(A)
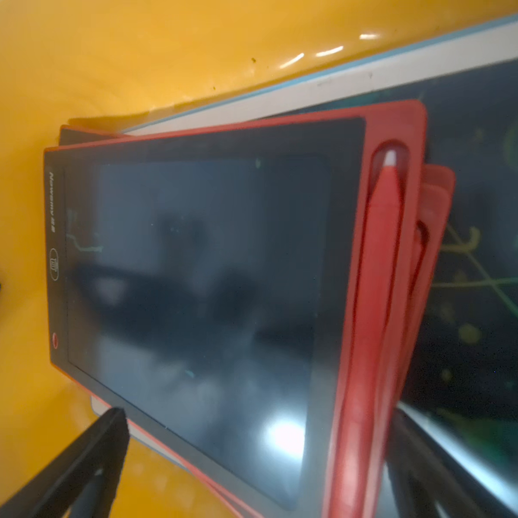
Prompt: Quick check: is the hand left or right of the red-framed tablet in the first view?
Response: Left.

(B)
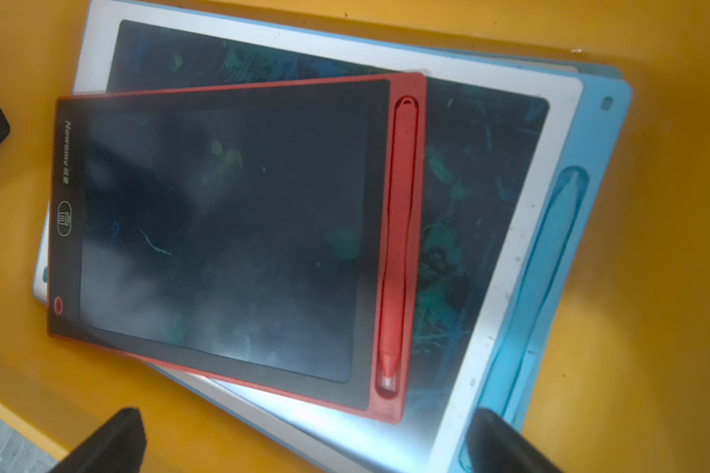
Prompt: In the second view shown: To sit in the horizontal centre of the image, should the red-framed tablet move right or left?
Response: Right.

